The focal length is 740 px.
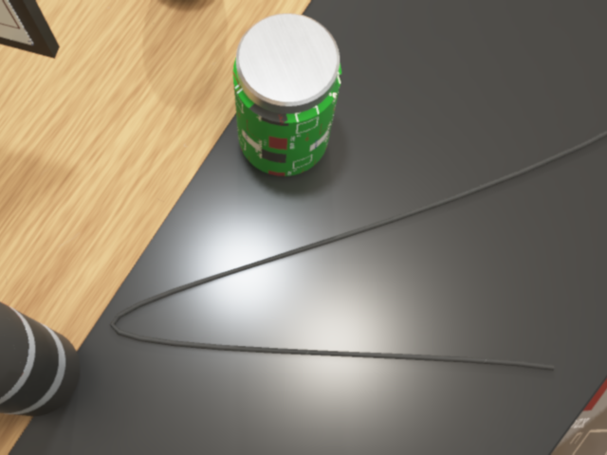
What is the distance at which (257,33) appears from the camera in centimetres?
45.2

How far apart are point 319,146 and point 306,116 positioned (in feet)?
0.213

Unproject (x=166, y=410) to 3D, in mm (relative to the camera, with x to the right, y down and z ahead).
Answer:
(-94, 126, 503)

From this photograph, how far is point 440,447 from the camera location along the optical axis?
50.6cm

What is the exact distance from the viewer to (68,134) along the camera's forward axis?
1.820 ft

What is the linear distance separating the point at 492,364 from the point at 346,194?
16.0 cm

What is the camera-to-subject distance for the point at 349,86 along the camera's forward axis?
57.9 cm

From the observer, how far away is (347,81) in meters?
0.580

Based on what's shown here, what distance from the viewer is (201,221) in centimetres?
54.3

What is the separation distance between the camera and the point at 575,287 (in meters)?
0.542

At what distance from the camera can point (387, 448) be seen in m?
0.504

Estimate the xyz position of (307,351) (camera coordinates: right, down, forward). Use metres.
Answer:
(0.003, 0.086, 0.516)

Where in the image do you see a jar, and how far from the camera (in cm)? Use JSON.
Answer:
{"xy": [285, 92], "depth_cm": 44.2}

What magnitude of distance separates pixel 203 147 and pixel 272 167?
0.060 m

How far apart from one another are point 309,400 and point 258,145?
17.9 centimetres
